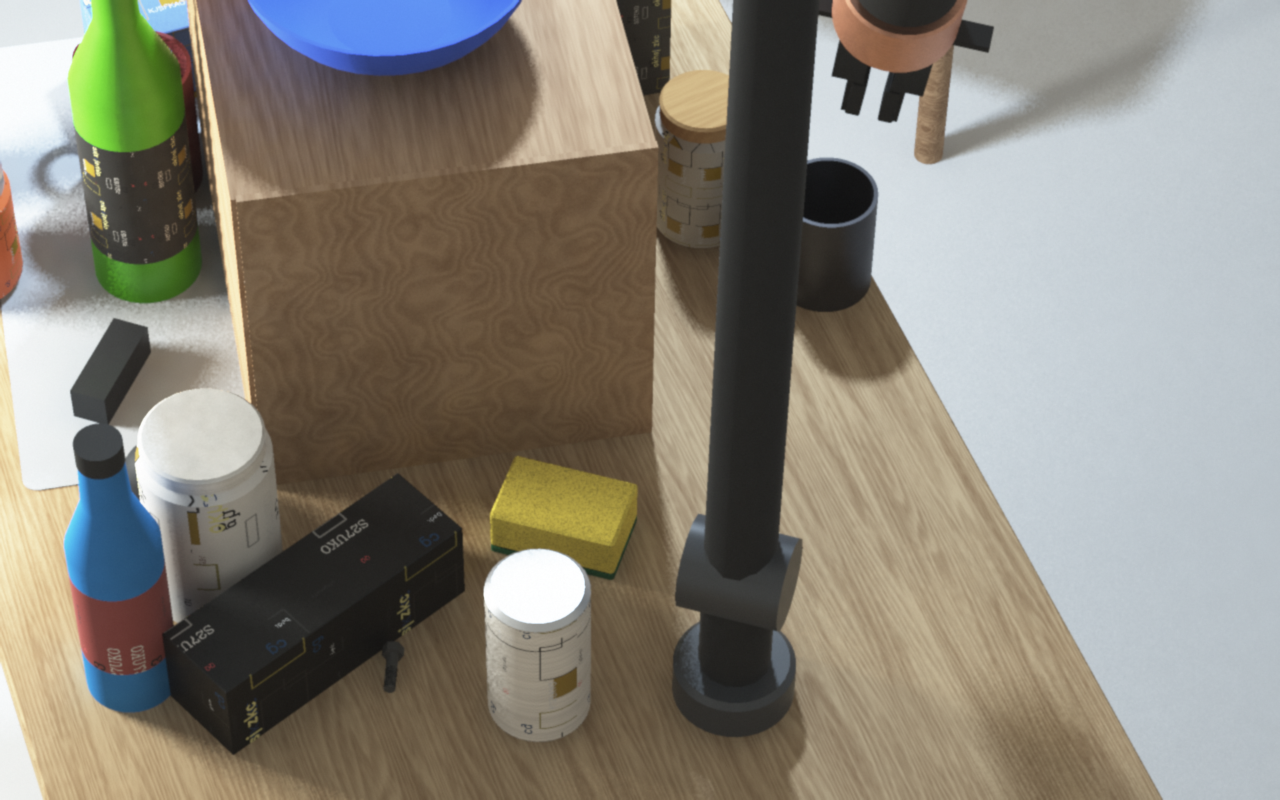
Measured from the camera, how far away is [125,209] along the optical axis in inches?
98.50

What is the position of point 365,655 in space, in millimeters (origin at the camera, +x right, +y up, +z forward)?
(-178, -165, 2362)

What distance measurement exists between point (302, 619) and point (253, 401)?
0.17 m

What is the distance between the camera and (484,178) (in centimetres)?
228.4

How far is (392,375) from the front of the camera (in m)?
2.40

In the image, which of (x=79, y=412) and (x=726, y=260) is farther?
(x=79, y=412)

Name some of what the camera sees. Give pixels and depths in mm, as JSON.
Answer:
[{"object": "jar", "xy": [691, 157], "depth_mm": 2541}, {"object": "mug", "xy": [836, 235], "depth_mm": 2518}]

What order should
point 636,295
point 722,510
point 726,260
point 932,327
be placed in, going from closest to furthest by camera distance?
point 726,260, point 722,510, point 636,295, point 932,327

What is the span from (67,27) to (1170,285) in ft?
3.68

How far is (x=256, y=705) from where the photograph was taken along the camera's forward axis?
230.1 centimetres

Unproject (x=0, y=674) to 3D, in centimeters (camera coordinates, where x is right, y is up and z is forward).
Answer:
(-54.5, -23.4, 310.7)

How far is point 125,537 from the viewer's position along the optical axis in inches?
87.57

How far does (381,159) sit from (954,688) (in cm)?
50.3

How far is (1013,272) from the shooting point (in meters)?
3.43

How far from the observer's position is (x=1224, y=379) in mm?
3346

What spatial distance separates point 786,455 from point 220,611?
0.42 metres

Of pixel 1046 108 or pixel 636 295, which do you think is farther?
pixel 1046 108

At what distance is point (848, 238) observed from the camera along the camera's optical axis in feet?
8.28
